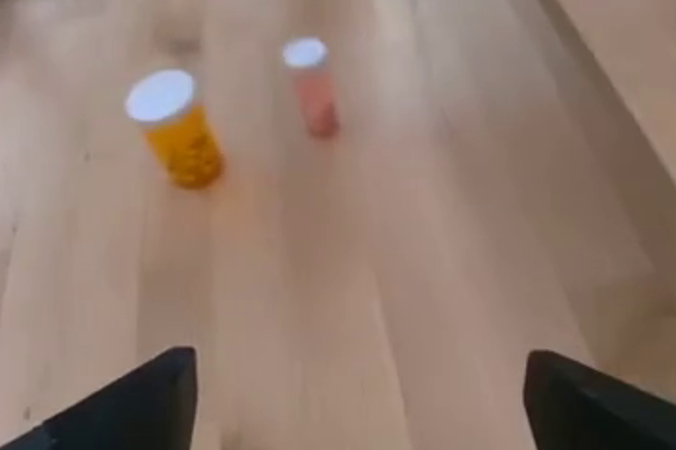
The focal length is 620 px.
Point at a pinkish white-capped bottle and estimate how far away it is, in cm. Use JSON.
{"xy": [302, 52], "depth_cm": 36.7}
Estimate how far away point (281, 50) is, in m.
0.472
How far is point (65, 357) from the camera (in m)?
0.358
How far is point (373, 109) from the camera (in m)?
0.417
